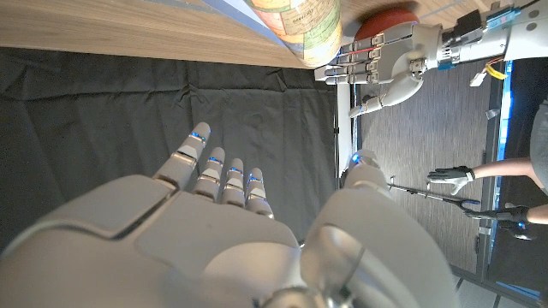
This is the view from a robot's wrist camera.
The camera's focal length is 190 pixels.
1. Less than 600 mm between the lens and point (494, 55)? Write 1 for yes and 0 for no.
1
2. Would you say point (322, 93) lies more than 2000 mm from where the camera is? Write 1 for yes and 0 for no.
0
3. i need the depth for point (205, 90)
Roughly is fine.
about 695 mm
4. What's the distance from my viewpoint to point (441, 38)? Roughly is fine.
about 290 mm
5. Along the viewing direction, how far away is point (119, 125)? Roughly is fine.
about 584 mm
